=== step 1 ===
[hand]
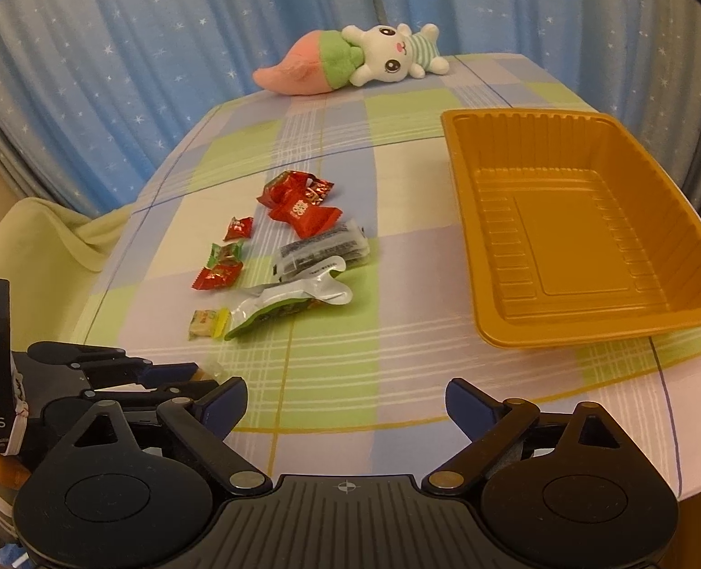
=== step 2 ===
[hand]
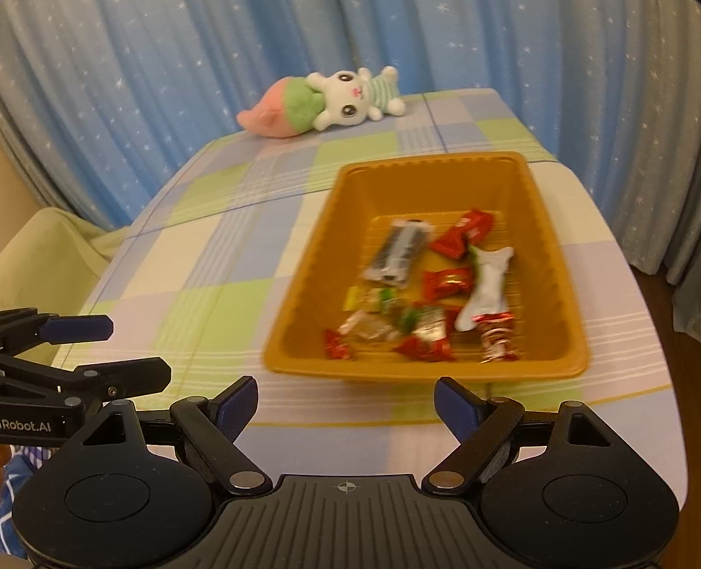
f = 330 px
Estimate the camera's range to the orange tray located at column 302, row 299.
approximately 26.7 centimeters
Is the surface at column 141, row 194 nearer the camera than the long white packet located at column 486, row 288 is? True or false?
false
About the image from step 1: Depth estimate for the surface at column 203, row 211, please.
approximately 43.0 centimeters
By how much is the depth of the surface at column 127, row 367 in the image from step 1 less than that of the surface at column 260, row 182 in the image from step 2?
36.2 centimeters
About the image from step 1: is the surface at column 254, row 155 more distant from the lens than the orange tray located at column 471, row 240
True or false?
true
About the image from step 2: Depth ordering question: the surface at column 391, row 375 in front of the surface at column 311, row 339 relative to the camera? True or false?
true
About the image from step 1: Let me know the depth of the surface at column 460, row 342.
approximately 23.2 centimeters
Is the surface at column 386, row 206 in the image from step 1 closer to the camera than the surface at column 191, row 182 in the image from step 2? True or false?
true
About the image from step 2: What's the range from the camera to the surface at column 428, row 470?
approximately 20.6 centimeters
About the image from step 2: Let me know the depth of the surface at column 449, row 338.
approximately 26.5 centimeters
